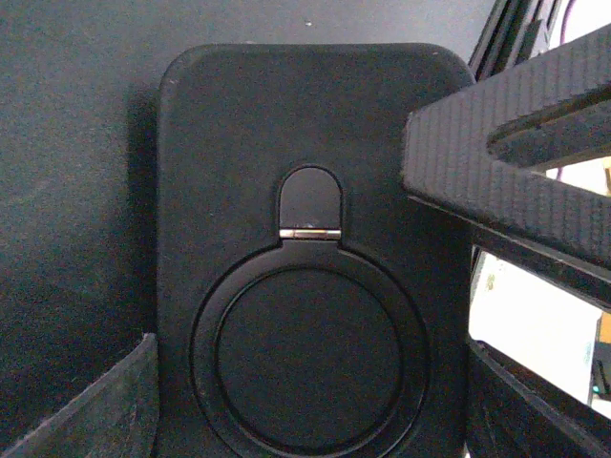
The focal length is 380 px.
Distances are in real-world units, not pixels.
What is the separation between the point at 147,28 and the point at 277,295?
7.6 cm

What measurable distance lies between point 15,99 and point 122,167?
0.024m

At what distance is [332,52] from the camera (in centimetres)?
8.3

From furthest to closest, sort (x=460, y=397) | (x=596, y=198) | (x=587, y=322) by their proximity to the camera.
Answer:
(x=587, y=322), (x=460, y=397), (x=596, y=198)

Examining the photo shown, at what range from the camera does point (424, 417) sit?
0.269 feet

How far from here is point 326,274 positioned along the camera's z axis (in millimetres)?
83

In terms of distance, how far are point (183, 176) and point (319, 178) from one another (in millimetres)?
30

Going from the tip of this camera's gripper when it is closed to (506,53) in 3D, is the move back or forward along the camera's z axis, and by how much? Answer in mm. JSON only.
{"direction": "forward", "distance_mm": 195}

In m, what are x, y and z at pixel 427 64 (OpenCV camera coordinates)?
(0.027, -0.037, 0.082)

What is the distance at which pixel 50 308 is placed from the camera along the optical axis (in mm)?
81

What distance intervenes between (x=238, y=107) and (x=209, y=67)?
0.036 ft

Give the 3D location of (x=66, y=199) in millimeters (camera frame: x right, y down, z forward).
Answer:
(-54, -7, 83)

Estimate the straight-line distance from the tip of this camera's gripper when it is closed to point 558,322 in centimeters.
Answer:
43.8

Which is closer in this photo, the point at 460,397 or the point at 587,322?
the point at 460,397

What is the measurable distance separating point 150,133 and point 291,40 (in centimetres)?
6.4

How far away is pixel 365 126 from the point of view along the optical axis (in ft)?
0.272

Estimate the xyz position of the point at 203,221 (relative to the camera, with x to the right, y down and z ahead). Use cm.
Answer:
(-2.3, -0.2, 8.3)

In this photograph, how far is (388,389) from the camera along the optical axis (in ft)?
0.271

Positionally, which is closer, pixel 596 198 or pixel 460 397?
pixel 596 198

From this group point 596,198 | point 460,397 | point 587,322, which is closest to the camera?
point 596,198

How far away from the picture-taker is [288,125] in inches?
3.27

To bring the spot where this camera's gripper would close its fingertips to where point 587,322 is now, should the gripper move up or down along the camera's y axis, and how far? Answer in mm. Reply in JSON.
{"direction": "down", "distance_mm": 102}

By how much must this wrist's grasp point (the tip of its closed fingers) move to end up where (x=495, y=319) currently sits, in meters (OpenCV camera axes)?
(0.137, 0.031, 0.176)

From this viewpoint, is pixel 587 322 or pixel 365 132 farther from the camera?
pixel 587 322

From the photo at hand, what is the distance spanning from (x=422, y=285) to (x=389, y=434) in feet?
0.110

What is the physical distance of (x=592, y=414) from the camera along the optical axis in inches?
2.20

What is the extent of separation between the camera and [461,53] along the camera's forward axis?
0.233m
